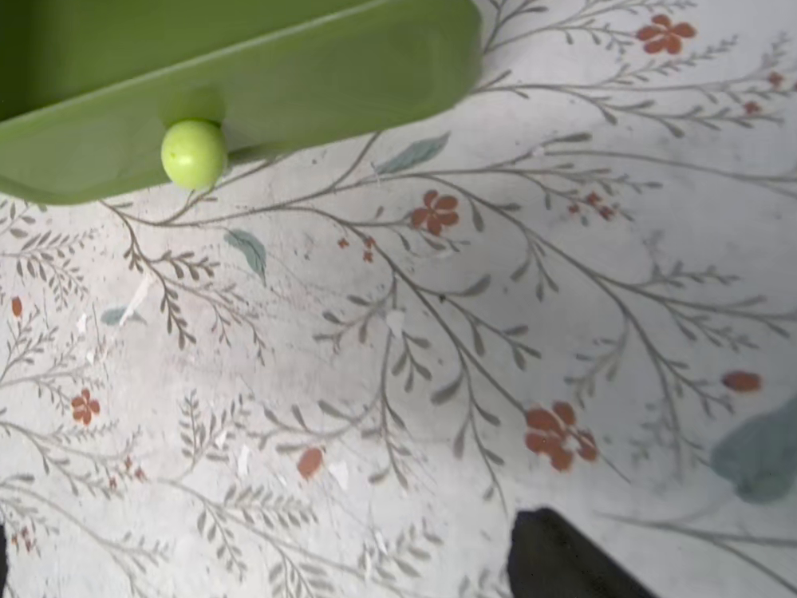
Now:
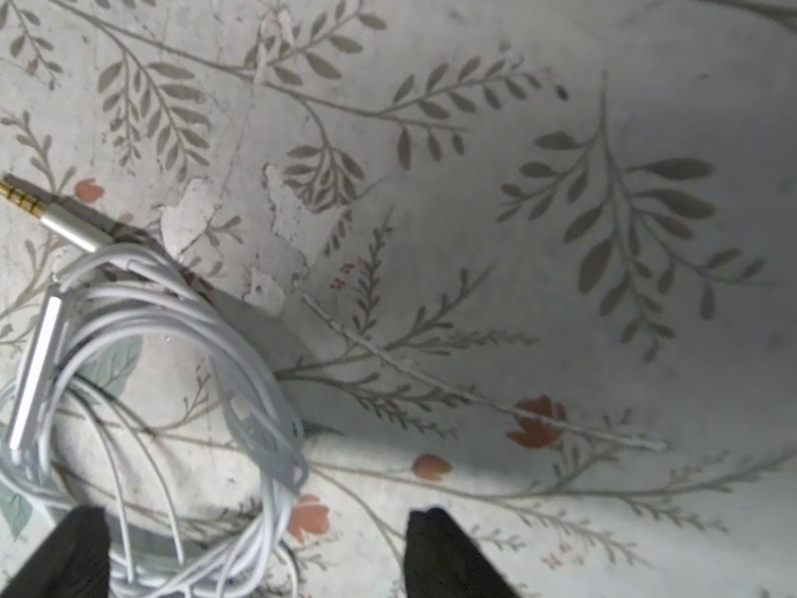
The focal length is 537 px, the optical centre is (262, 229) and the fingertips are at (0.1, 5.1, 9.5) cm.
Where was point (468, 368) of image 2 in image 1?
out of view
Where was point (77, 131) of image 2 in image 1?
out of view
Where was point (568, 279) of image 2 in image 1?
out of view
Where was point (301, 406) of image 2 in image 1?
out of view
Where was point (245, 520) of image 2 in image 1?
out of view
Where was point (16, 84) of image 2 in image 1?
[219, 576]
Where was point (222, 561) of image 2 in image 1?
out of view
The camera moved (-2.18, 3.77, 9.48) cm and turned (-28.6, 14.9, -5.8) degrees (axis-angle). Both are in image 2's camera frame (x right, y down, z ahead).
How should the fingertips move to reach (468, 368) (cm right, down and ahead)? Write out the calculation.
Same point in image 1: out of view, so can't triangulate
Depth by eye ≈ 11.7 cm
Right of the camera ≈ 4.5 cm
Down from the camera ≈ 2.8 cm
Offset = (right, down, depth) - fingertips = (4.5, 2.8, 11.7) - (0.1, 5.1, 9.5) = (4.4, -2.3, 2.2) cm
Between the fingers? no
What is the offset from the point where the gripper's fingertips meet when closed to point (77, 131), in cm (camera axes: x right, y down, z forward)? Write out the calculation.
Same point in image 1: out of view, so can't triangulate
Depth by eye ≈ 11.9 cm
Right of the camera ≈ -4.1 cm
Down from the camera ≈ -2.0 cm
Offset = (right, down, depth) - fingertips = (-4.1, -2.0, 11.9) - (0.1, 5.1, 9.5) = (-4.2, -7.1, 2.4) cm
Between the fingers? no
